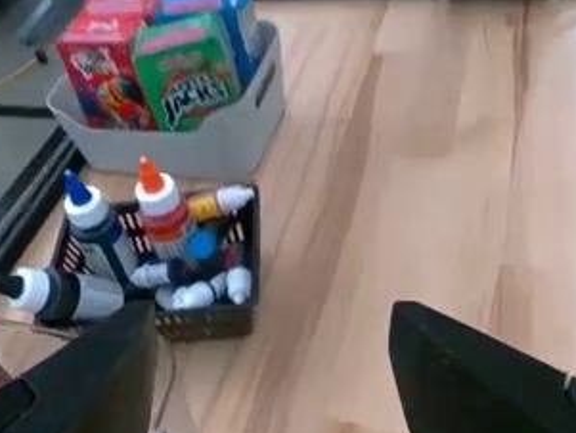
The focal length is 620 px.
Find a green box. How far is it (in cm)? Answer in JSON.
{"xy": [184, 54], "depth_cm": 49.6}
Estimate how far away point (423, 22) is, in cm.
65.3
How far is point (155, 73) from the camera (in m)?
0.51
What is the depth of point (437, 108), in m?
0.56
